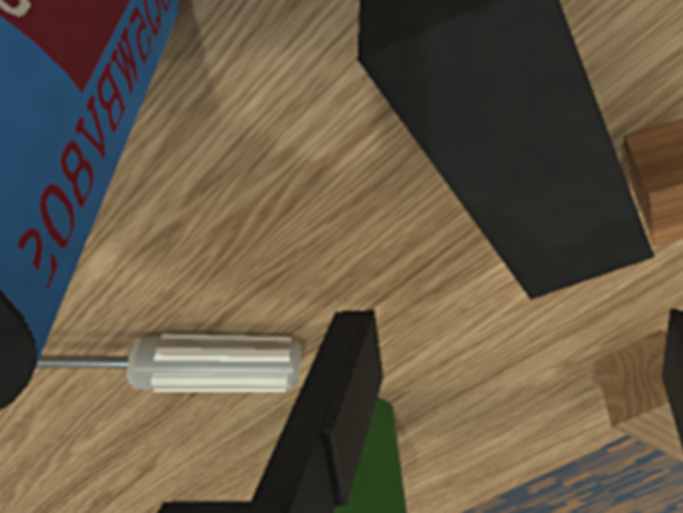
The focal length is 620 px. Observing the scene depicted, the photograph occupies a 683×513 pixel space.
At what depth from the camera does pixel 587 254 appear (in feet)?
0.58

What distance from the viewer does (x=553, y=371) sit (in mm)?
345

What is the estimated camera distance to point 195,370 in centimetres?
29.6

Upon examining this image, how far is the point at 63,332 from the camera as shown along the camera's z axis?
0.31 metres

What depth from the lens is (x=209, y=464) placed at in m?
0.43

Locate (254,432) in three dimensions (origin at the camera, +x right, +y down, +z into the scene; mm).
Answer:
(-43, 99, 395)

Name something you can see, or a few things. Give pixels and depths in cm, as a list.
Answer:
- box (498, 89): 13.2 cm
- screwdriver (199, 362): 29.6 cm
- cube (682, 178): 18.2 cm

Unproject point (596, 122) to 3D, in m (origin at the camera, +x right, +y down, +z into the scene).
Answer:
(0.060, -0.032, 0.137)

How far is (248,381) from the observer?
29.7cm

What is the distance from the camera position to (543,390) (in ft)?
1.19

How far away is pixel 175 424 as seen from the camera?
383mm
